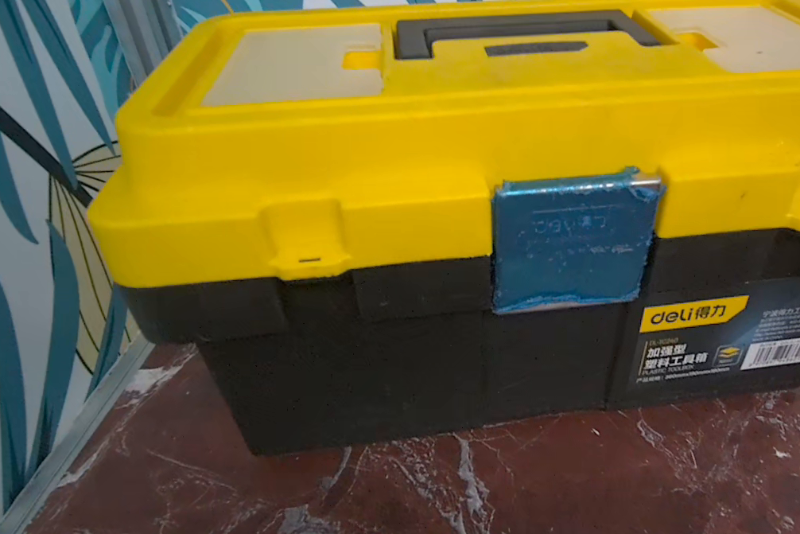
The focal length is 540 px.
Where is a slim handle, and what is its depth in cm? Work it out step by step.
Pixel: (418, 34)
Endpoints: (395, 40), (642, 26)
Size in the image = sqrt((642 - 395)**2 + (40 - 26)**2) = 247 px
Physical size ~ 12.7 cm
Depth = focal length * physical size / size in the image = 540 * 12.7 / 247 = 27.8 cm
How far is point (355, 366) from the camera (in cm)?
24.9
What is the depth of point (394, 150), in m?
0.19
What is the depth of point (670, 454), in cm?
29.8
